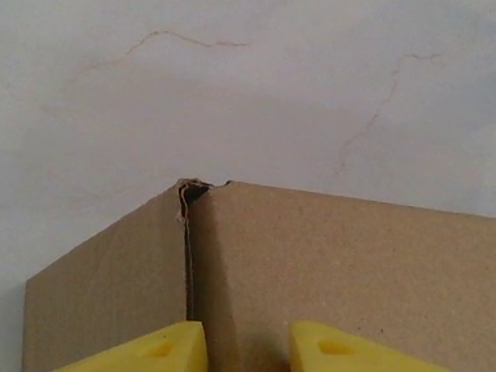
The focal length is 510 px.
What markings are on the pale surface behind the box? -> Thin, brownish, vein-like lines
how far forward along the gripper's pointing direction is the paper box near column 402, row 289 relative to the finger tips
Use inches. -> ~1.1 inches
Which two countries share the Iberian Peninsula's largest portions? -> Spain and Portugal cover most of the Iberian Peninsula.
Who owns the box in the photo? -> Can't tell from the photo
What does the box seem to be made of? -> It seems to be made of cardboard.
